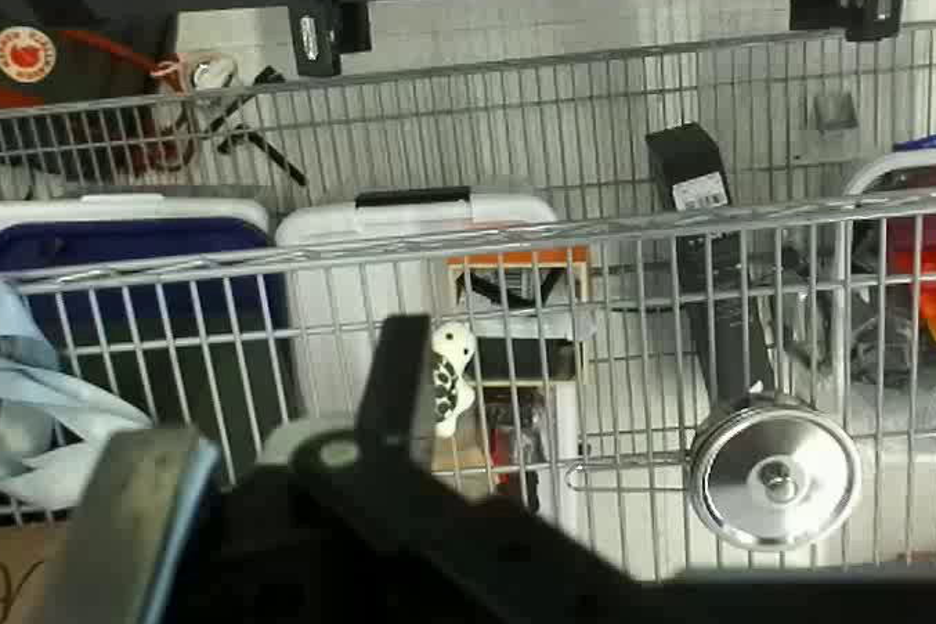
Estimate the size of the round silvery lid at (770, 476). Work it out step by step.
Physical size ≈ 10.1 cm
Edge pixels: (698, 513), (847, 438)
Size in the image = √((847 - 698)² + (513 - 438)²) = 167 px
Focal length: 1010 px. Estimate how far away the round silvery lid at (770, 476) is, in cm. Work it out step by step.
Depth = focal length · physical size / size in the image = 1010 · 10.1 / 167 = 61.1 cm
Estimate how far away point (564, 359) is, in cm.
105.3
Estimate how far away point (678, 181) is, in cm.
111.2
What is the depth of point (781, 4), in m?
1.258
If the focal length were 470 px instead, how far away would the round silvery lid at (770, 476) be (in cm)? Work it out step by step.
Depth = focal length · physical size / size in the image = 470 · 10.1 / 167 = 28.4 cm
